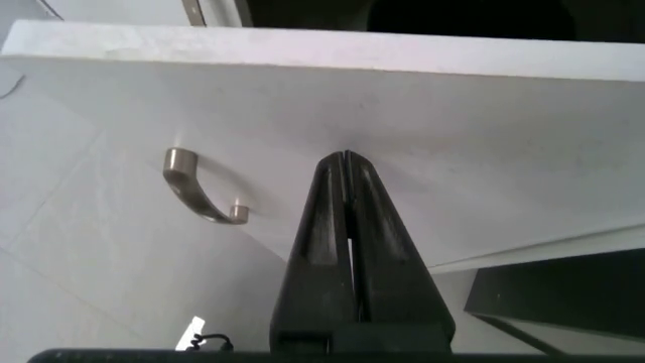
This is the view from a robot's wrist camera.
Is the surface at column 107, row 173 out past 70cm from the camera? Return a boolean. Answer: True
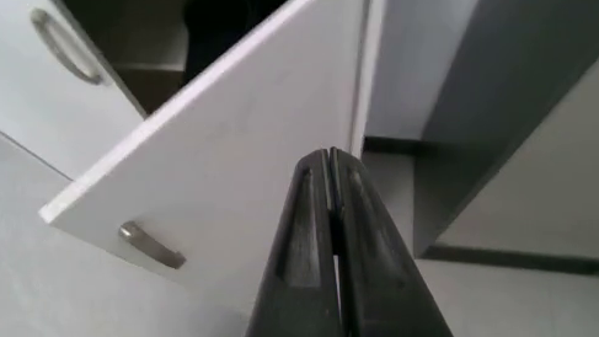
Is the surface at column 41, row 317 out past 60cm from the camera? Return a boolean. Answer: True
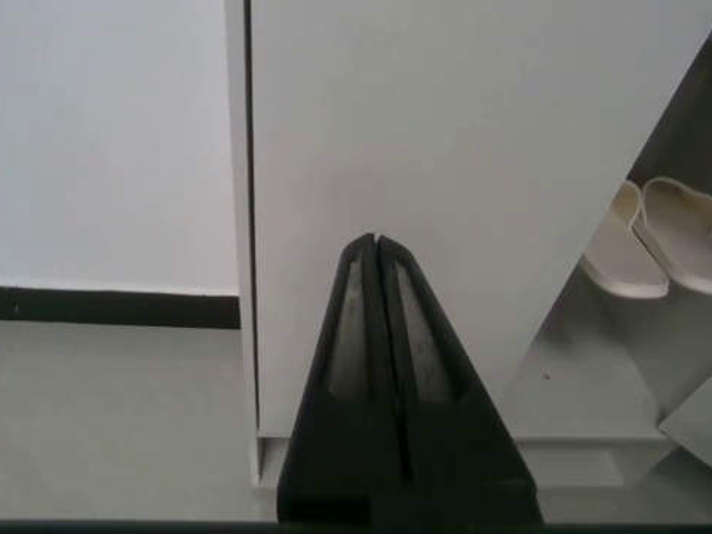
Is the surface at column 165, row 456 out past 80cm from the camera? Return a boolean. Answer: False
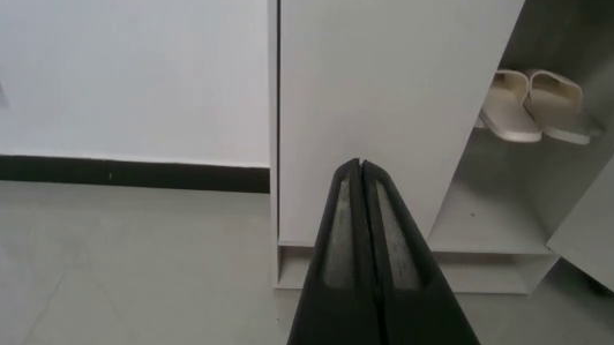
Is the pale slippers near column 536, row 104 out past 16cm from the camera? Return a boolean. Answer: True
